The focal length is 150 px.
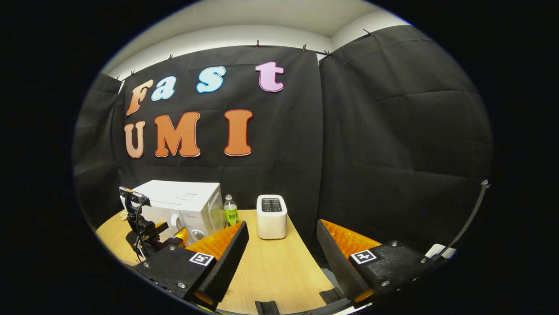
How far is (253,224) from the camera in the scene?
25.31 inches

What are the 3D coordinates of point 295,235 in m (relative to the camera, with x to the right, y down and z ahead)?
(0.075, 0.407, 0.558)

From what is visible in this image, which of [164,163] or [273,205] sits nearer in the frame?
[273,205]

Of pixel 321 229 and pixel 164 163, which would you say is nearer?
pixel 321 229

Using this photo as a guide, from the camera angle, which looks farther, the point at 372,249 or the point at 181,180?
the point at 181,180

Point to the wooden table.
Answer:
(275, 267)

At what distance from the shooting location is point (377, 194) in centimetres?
57.9

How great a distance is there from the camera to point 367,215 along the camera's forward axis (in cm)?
61.3

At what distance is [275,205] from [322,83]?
1039 millimetres

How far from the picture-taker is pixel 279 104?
2.864ft

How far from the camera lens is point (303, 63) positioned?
2.839 feet

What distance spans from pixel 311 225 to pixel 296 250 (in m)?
0.652

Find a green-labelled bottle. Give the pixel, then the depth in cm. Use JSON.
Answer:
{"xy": [230, 210], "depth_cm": 59.4}

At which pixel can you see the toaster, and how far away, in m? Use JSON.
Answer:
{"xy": [272, 216], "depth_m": 0.522}

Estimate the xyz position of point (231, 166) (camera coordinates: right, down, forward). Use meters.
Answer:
(-0.301, 0.061, 0.848)

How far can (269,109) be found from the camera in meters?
0.867

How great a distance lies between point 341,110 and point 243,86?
0.678 metres

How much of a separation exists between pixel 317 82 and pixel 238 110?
24.68 inches

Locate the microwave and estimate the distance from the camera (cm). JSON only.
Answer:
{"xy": [181, 207], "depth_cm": 34.5}

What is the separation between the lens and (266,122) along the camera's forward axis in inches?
34.40

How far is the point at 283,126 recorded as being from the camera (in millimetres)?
895
